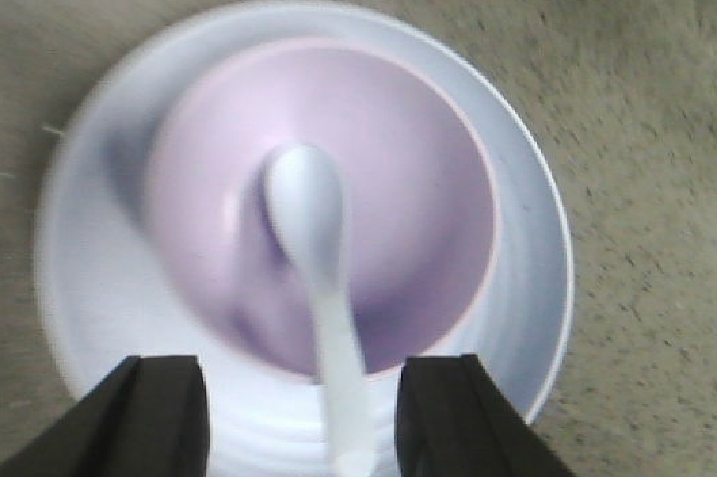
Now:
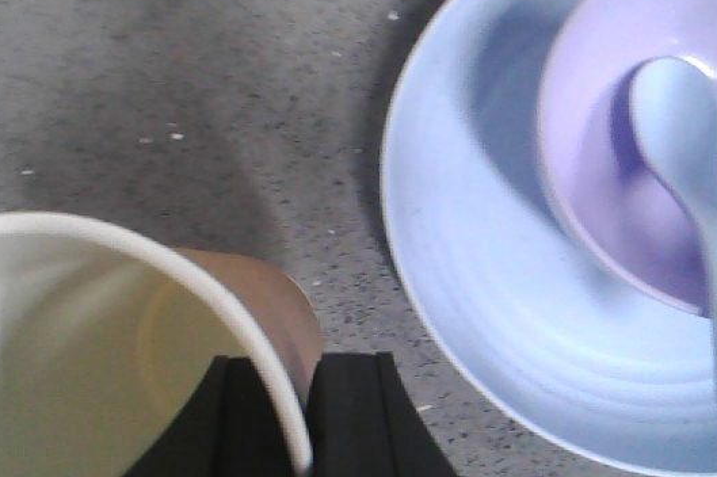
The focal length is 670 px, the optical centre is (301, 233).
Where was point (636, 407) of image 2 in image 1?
[322, 465]
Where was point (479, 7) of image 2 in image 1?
[117, 128]
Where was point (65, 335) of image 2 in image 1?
out of view
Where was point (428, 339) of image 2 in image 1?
hidden
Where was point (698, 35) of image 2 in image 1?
[317, 122]
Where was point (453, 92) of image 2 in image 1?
[111, 208]
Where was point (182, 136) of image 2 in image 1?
out of view
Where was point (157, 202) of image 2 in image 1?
out of view
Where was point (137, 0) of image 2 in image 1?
out of view
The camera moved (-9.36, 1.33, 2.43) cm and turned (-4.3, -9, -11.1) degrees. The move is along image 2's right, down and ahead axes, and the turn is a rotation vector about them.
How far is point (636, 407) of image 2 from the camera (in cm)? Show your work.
Match in image 1: (322, 465)
Lens distortion: small
Corrected for the turn = (322, 465) rotated by (4.3, 9, 11.1) degrees = (386, 422)
Disparity in x = 386 - 636 = -250 px
Pixels from centre = 386 - 301 = 85 px
Depth = (focal length · move right - pixels from centre · move ahead) / disparity = (670 · (-9.36) - 85 · 2.43) / (-250) = (-6271.2 - 206.55) / (-250) = -6477.75 / (-250) = 25.9 cm
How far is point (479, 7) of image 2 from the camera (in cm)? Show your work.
Match in image 1: (117, 128)
Lens distortion: small
Corrected for the turn = (117, 128) rotated by (4.3, 9, 11.1) degrees = (252, 56)
Disparity in x = 252 - 479 = -227 px
Pixels from centre = 252 - 301 = -49 px
Depth = (focal length · move right - pixels from centre · move ahead) / disparity = (670 · (-9.36) - (-49) · 2.43) / (-227) = (-6271.2 - (-119.07)) / (-227) = -6152.13 / (-227) = 27.1 cm
